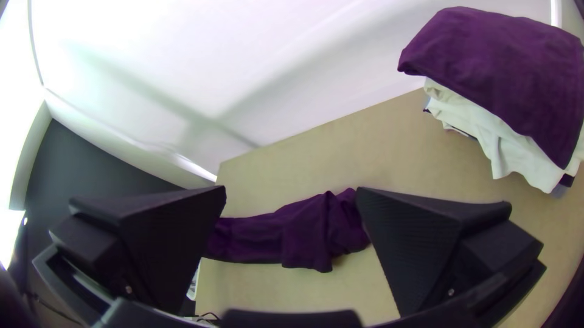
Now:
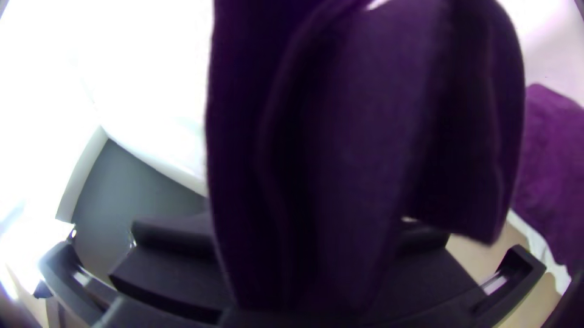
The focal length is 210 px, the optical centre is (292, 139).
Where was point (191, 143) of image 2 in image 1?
[128, 102]
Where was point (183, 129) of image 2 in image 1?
[121, 86]
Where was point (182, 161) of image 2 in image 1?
[119, 128]
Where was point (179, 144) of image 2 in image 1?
[117, 105]
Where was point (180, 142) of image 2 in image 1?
[118, 103]
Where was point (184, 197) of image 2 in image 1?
[123, 174]
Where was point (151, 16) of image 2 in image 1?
out of view
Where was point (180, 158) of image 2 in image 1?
[118, 124]
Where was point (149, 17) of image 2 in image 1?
out of view
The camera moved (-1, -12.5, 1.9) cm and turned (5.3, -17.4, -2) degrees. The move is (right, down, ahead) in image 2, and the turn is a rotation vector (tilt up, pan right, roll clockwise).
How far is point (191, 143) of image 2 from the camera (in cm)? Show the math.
Same point in image 1: (128, 102)
Lens distortion: too large to triangulate
Depth ≈ 84.9 cm
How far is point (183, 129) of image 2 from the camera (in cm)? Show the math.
Same point in image 1: (121, 86)
Lens distortion: too large to triangulate
Depth ≈ 76.2 cm
